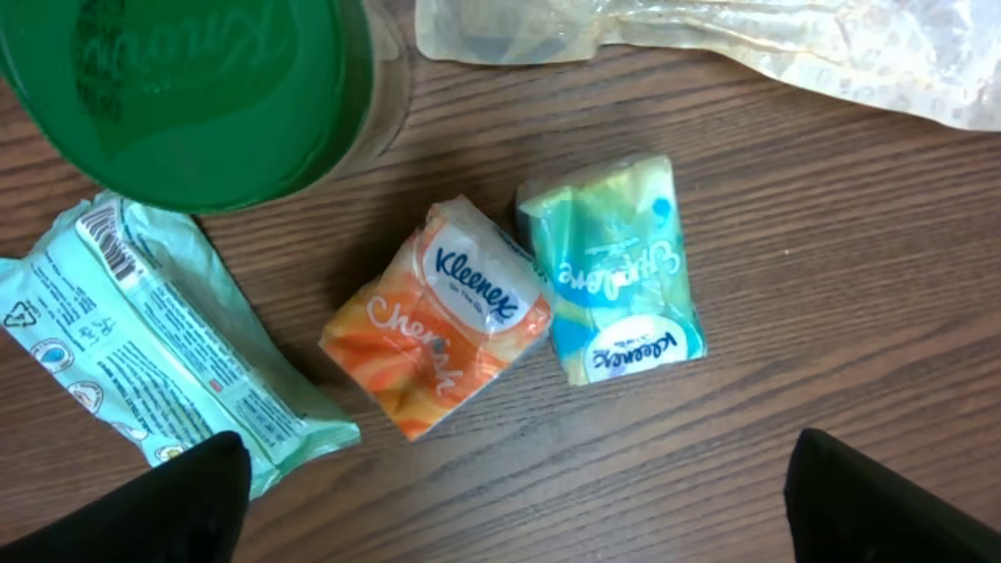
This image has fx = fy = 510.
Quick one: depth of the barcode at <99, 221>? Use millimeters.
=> 165 mm from the camera.
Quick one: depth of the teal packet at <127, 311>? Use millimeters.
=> 173 mm from the camera.
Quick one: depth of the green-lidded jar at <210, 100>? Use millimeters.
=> 98 mm from the camera.
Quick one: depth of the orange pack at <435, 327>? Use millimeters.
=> 162 mm from the camera.
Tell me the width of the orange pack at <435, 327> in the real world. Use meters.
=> It's about 0.050 m across.
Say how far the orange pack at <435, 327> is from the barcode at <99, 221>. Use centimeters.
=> About 11.6 cm apart.
